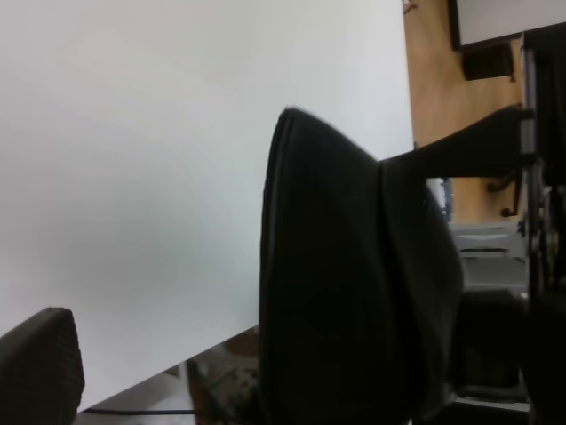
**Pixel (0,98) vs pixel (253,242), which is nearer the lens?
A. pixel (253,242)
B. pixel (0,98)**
B

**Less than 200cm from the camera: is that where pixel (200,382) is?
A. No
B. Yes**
B

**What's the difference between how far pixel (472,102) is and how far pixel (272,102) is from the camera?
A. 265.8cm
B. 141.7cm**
A

